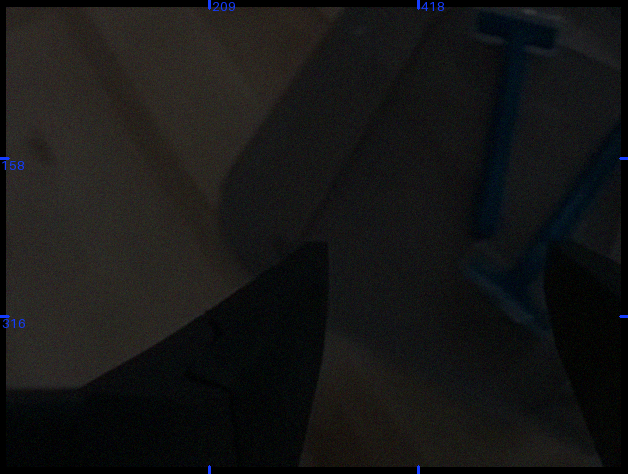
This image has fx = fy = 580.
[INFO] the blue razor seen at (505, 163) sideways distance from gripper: 38 mm right.
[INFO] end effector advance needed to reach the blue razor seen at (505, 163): 140 mm.
